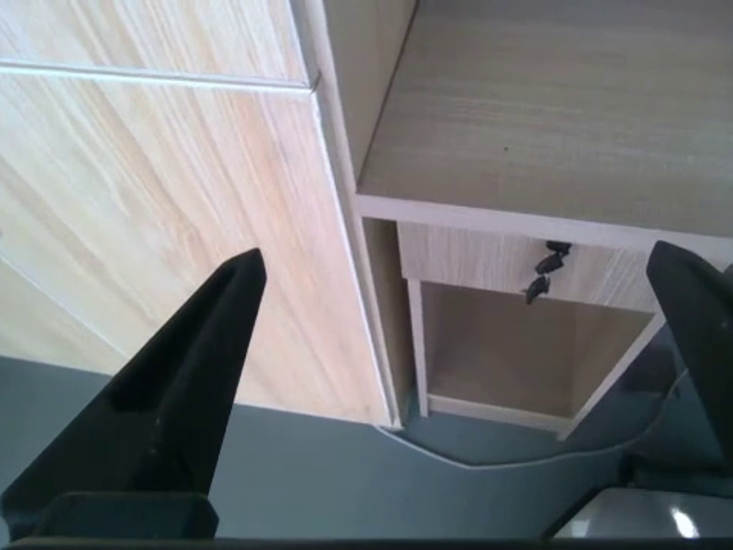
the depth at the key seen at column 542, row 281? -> Maybe 42 cm.
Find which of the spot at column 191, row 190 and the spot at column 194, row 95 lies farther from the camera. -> The more distant is the spot at column 191, row 190.
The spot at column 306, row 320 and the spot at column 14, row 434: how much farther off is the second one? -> Looks like 50 cm.
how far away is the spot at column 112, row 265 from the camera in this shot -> Around 56 cm.
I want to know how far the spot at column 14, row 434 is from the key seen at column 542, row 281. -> They're about 115 cm apart.
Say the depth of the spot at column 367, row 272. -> It's 50 cm away.
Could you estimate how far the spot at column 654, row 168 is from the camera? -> I'd say 39 cm.
